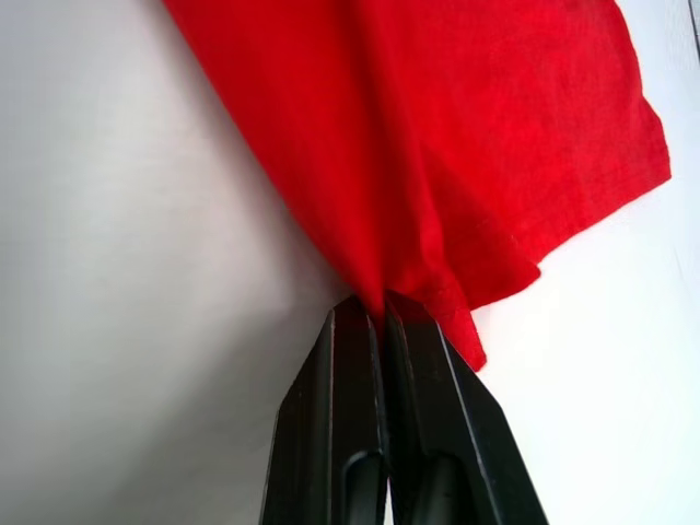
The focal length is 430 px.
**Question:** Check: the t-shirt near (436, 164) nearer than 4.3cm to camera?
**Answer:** no

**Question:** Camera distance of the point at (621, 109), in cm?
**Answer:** 20.3cm

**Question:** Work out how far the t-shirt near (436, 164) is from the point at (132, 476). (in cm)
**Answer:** 9.1cm

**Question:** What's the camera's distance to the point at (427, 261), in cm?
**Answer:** 9.7cm

